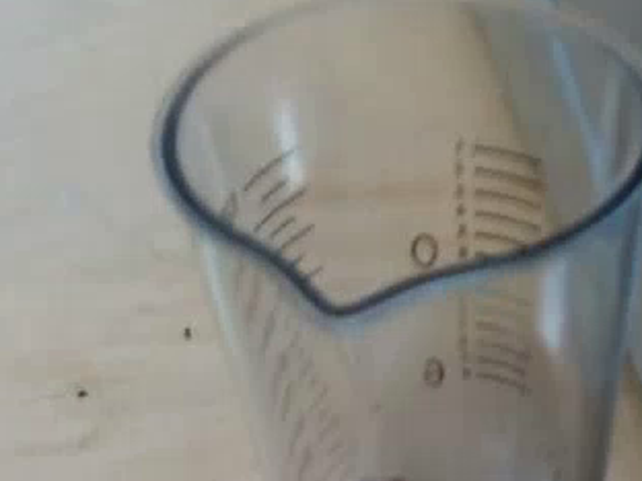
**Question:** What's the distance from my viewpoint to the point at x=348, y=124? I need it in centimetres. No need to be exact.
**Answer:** approx. 15 centimetres

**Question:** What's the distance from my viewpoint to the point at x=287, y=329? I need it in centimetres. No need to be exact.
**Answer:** approx. 12 centimetres

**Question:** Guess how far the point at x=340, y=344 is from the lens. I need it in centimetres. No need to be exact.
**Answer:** approx. 12 centimetres

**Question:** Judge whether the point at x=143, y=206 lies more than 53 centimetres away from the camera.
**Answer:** no

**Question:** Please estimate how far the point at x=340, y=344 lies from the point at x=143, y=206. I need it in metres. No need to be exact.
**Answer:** approx. 0.19 metres

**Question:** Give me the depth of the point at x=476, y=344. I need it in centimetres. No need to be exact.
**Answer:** approx. 12 centimetres

